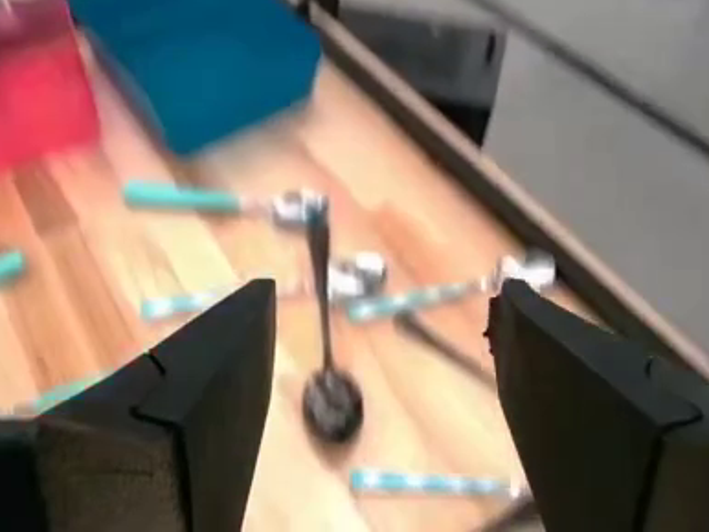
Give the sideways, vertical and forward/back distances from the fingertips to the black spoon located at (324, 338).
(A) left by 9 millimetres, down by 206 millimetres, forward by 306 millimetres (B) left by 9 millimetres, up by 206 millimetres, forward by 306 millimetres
(A)
